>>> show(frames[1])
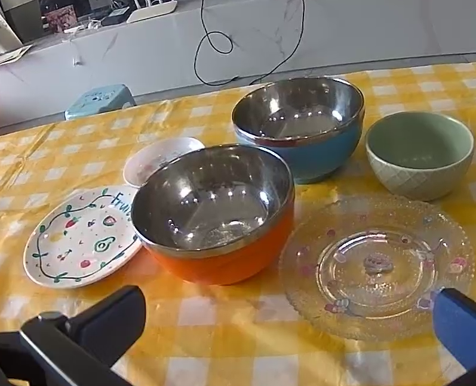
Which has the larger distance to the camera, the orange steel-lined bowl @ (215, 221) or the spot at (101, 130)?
The spot at (101, 130)
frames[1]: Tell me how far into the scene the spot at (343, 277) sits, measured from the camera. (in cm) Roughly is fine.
32 cm
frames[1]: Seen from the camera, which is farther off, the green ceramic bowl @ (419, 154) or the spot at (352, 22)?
The spot at (352, 22)
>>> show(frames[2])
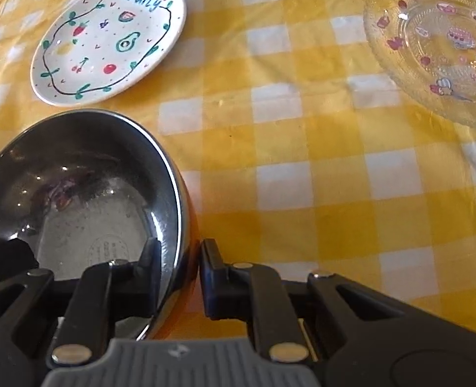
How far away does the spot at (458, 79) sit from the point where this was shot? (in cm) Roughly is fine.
20 cm
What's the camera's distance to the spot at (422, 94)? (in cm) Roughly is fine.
19 cm
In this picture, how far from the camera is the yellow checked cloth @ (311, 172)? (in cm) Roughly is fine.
20 cm
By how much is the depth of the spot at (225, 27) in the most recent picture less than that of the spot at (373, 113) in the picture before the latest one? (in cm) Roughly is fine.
25 cm
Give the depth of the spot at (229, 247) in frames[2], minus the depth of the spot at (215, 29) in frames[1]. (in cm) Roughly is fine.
-134 cm
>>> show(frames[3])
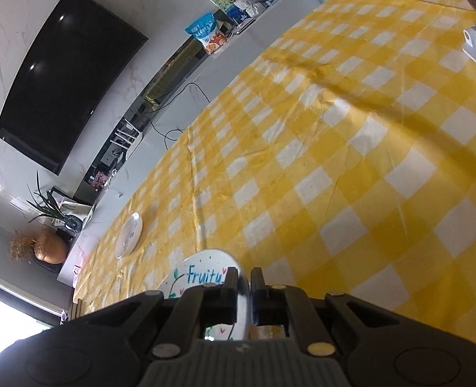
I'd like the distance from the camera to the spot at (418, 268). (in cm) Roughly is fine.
12 cm
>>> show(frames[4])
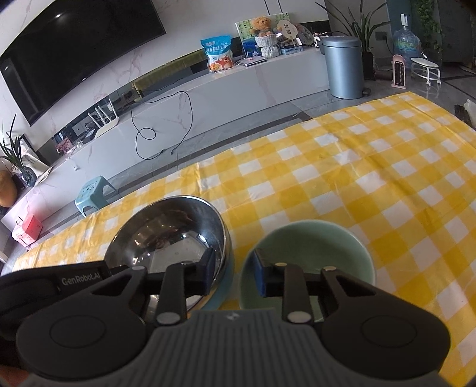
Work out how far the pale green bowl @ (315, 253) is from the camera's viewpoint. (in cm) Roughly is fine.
17 cm
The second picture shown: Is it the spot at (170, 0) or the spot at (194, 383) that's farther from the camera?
The spot at (170, 0)
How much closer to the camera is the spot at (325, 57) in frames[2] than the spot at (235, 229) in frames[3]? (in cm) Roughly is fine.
3 cm
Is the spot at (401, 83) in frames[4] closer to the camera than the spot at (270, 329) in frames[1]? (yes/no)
No
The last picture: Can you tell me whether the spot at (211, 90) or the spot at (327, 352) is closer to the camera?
The spot at (327, 352)
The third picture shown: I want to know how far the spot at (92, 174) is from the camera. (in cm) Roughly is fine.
186 cm
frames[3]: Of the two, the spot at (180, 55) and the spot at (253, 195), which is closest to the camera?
The spot at (253, 195)
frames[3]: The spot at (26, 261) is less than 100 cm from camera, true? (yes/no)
No
